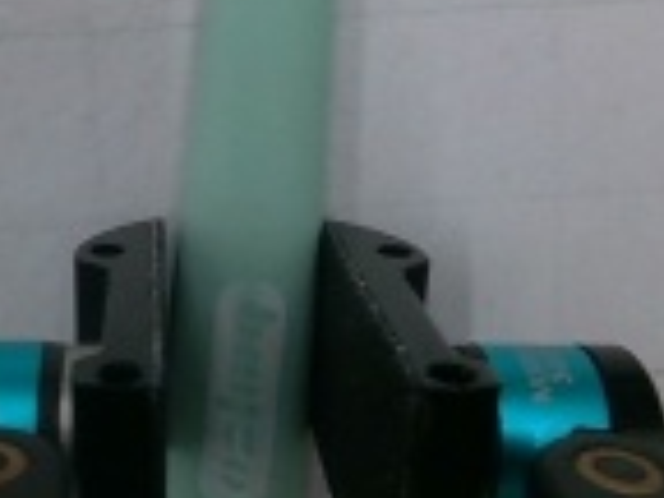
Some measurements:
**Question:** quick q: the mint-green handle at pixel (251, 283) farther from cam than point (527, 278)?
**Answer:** No

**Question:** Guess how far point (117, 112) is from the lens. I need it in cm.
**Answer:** Around 10.2 cm

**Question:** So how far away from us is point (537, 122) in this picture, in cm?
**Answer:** Around 11.0 cm

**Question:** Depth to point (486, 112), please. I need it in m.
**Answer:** Around 0.109 m

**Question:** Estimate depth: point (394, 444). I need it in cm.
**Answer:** Around 7.5 cm

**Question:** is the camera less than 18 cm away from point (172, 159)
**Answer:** Yes

